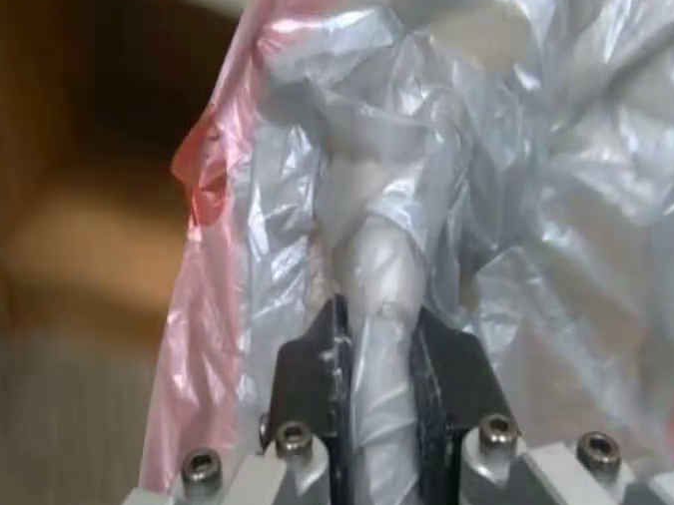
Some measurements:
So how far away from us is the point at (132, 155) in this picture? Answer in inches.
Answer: The camera is 21.1 inches from the point at (132, 155).
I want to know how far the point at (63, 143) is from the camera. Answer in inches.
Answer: The camera is 19.3 inches from the point at (63, 143).
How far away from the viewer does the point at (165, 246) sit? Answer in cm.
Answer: The camera is 46.9 centimeters from the point at (165, 246).
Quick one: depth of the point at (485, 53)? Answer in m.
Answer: Maybe 0.151 meters.
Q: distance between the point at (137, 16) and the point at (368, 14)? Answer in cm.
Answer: About 54.4 centimeters apart.
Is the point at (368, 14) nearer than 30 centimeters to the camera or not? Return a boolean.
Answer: true
